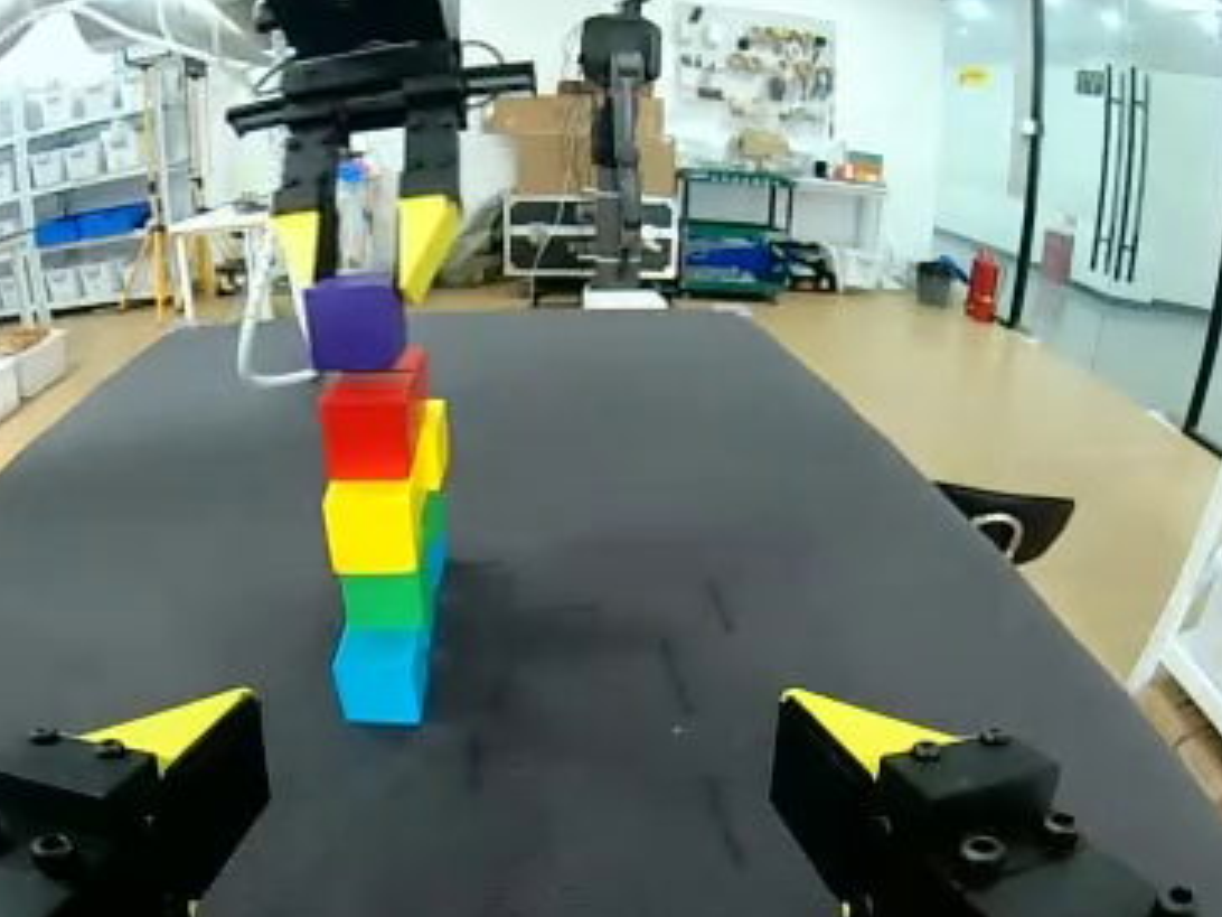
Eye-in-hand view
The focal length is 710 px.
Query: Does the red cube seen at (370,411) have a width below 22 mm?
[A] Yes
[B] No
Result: B
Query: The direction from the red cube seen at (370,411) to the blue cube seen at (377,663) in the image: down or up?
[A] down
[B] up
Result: A
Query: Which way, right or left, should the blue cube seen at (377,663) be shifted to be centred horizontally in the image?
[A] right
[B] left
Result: A
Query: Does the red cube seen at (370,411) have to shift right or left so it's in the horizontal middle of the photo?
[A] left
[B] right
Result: B
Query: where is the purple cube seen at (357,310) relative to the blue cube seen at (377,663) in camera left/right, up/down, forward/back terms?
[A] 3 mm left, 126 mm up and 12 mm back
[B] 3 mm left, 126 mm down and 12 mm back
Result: A
